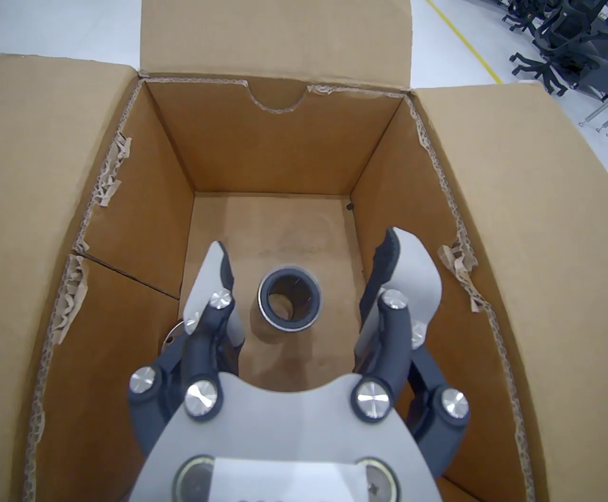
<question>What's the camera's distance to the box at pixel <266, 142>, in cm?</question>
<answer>Approximately 23.7 centimeters.</answer>
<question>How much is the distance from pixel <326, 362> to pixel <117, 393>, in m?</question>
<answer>Approximately 0.184 meters.</answer>
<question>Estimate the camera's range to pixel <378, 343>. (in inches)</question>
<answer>Approximately 2.7 inches.</answer>
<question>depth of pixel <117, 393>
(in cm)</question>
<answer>Approximately 14.3 centimeters.</answer>
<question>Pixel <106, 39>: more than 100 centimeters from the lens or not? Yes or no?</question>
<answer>Yes.</answer>
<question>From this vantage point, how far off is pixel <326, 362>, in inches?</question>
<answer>Approximately 9.6 inches.</answer>
